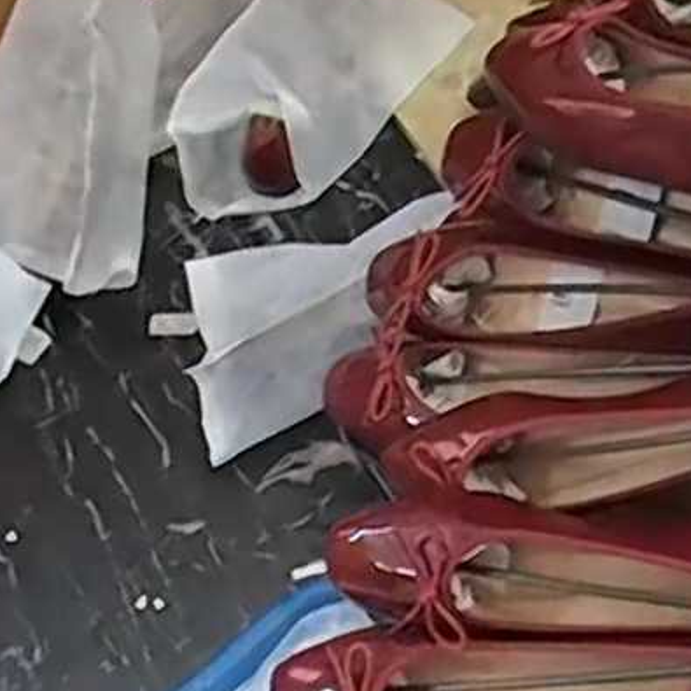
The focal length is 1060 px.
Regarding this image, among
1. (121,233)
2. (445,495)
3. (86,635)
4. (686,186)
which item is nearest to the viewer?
(686,186)

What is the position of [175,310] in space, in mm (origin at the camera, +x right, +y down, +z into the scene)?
(-139, -28, 894)

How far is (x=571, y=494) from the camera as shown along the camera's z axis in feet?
1.960

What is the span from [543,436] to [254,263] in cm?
31.9

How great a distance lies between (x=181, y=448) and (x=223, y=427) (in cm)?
4.8

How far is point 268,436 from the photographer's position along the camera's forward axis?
2.603 feet

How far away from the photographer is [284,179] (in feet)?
2.989

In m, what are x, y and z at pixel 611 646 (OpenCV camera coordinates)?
(0.141, 0.160, 0.547)

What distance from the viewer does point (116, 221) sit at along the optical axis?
902mm

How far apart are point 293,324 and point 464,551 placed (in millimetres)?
262

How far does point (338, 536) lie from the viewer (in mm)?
592

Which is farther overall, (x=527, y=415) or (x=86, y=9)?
(x=86, y=9)

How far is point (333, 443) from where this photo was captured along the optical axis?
796mm

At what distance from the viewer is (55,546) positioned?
2.564 ft

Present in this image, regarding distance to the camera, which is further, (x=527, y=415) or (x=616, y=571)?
(x=527, y=415)

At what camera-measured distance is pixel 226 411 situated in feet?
2.569

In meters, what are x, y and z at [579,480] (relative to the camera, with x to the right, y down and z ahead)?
(0.133, 0.077, 0.589)

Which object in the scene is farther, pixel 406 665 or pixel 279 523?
pixel 279 523

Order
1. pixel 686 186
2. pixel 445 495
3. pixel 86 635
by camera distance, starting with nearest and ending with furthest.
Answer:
pixel 686 186
pixel 445 495
pixel 86 635

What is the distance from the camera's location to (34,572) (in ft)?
2.534

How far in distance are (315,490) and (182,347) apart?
0.597 ft

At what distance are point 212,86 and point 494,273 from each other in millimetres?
344

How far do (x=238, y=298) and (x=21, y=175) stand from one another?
21.3 centimetres
